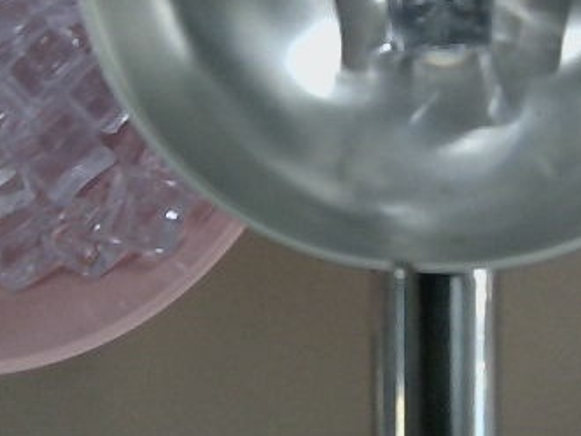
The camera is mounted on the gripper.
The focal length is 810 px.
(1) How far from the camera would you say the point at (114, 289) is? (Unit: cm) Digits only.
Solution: 24.9
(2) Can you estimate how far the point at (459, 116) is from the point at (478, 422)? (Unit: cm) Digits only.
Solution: 4.9
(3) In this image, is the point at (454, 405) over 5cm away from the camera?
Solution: yes
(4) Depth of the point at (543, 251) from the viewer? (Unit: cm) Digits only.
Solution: 10.4
